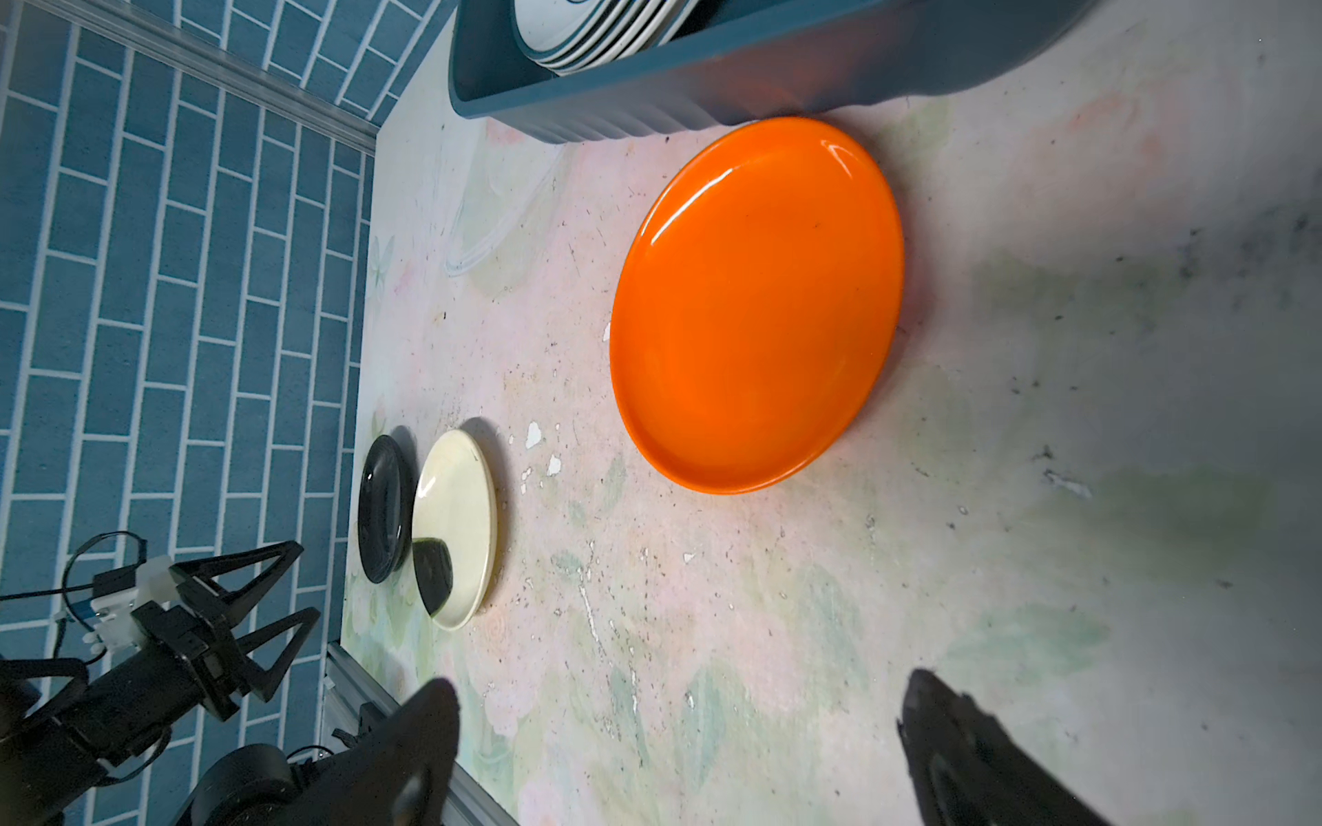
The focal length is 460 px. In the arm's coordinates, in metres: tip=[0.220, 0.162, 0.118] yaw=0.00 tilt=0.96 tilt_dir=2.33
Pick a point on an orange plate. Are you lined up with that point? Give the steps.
Orange plate: pixel (754, 314)
Where the gripper would land if lowered vertically: (873, 614)
Gap right in the picture ≈ -0.039 m
Gap up in the picture ≈ 0.117 m
Picture right, in the arm's axes = (cos(yaw), sin(yaw)) = (cos(0.00), sin(0.00)) = (1.000, 0.000)
Picture up, in the arm's axes = (-sin(yaw), cos(yaw)) = (0.000, 1.000)
Move = gap right × picture right + gap up × picture up = -0.039 × (1.000, 0.000) + 0.117 × (0.000, 1.000) = (-0.039, 0.117) m
Goal = tip + move = (0.220, 0.162) + (-0.039, 0.117) = (0.181, 0.279) m
Length of the move = √((-0.039)² + 0.117²) = 0.123 m
Lined up (within 0.02 m)? 0.123 ≥ 0.02, so no
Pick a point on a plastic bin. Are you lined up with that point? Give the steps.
Plastic bin: pixel (759, 58)
Where the gripper would land if lowered vertically: (873, 614)
Gap right in the picture ≈ 0.003 m
Gap up in the picture ≈ 0.168 m
Picture right, in the arm's axes = (cos(yaw), sin(yaw)) = (cos(0.00), sin(0.00)) = (1.000, 0.000)
Picture up, in the arm's axes = (-sin(yaw), cos(yaw)) = (0.000, 1.000)
Move = gap right × picture right + gap up × picture up = 0.003 × (1.000, 0.000) + 0.168 × (0.000, 1.000) = (0.003, 0.168) m
Goal = tip + move = (0.220, 0.162) + (0.003, 0.168) = (0.223, 0.330) m
Length of the move = √(0.003² + 0.168²) = 0.168 m
Lined up (within 0.02 m)? 0.168 ≥ 0.02, so no
